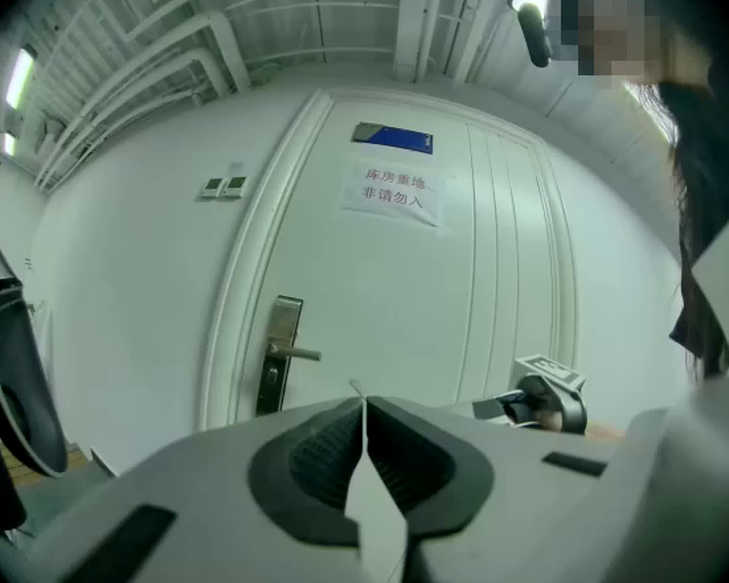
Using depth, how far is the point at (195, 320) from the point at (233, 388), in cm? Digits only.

23.2

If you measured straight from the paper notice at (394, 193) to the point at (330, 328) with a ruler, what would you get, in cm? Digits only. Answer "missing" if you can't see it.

42.9

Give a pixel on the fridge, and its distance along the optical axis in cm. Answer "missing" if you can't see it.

missing

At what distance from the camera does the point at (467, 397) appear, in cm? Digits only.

44.4

